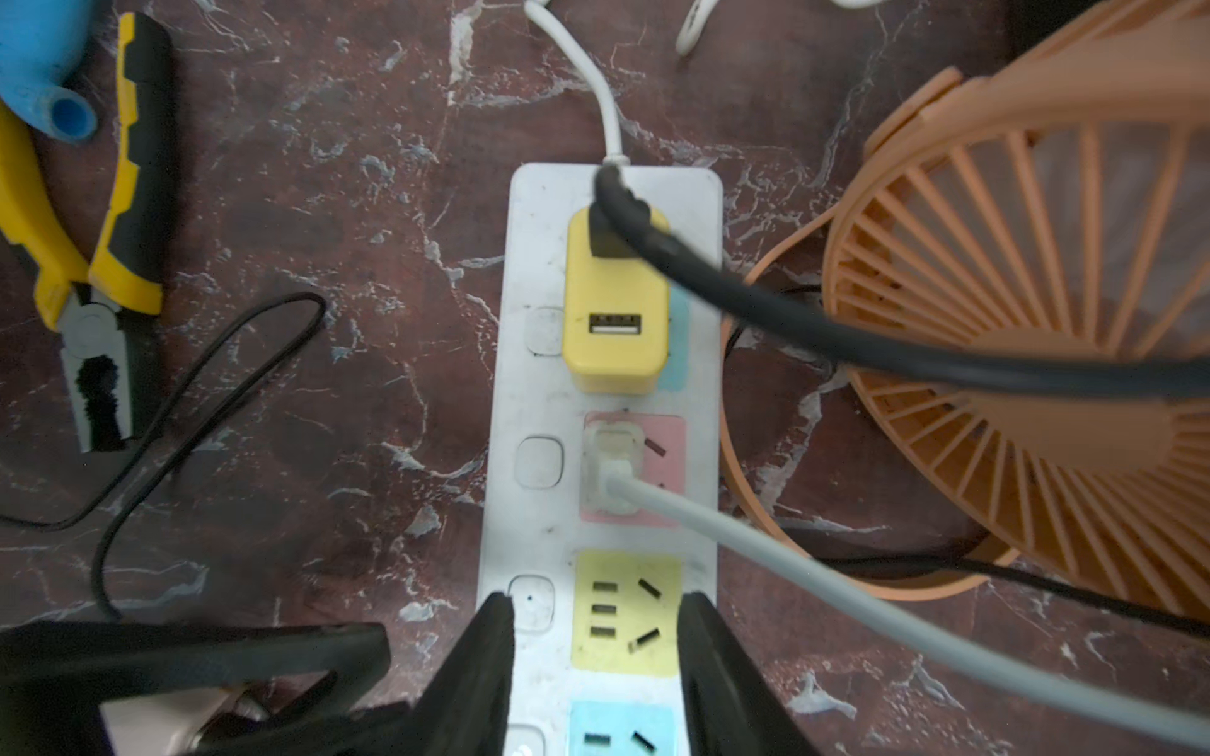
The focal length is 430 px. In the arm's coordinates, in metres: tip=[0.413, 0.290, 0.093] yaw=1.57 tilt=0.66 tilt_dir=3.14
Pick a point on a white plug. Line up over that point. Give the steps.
White plug: pixel (615, 442)
Spot straight below the gripper: (597, 568)
Error right in the image ≈ 0.006 m
Error up in the image ≈ 0.038 m
Image right, in the arm's axes = (cos(yaw), sin(yaw)) = (cos(1.57), sin(1.57)) = (0.001, 1.000)
Image up, in the arm's axes = (-sin(yaw), cos(yaw)) = (-1.000, 0.001)
Move = error right × image right + error up × image up = 0.006 × (0.001, 1.000) + 0.038 × (-1.000, 0.001) = (-0.038, 0.006) m
New position = tip + move = (0.413, 0.290) + (-0.038, 0.006) = (0.375, 0.296) m
Distance to move = √((-0.038)² + 0.006²) = 0.038 m
Lined up to begin with (within 0.02 m)? 0.038 ≥ 0.02, so no
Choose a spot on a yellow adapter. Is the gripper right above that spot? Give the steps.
Yellow adapter: pixel (615, 295)
Spot straight below the gripper: (597, 568)
Error right in the image ≈ 0.004 m
Error up in the image ≈ 0.068 m
Image right, in the arm's axes = (cos(yaw), sin(yaw)) = (cos(1.57), sin(1.57)) = (0.001, 1.000)
Image up, in the arm's axes = (-sin(yaw), cos(yaw)) = (-1.000, 0.001)
Move = error right × image right + error up × image up = 0.004 × (0.001, 1.000) + 0.068 × (-1.000, 0.001) = (-0.068, 0.004) m
New position = tip + move = (0.413, 0.290) + (-0.068, 0.004) = (0.345, 0.294) m
Distance to move = √((-0.068)² + 0.004²) = 0.068 m
Lined up (within 0.02 m)? 0.068 ≥ 0.02, so no
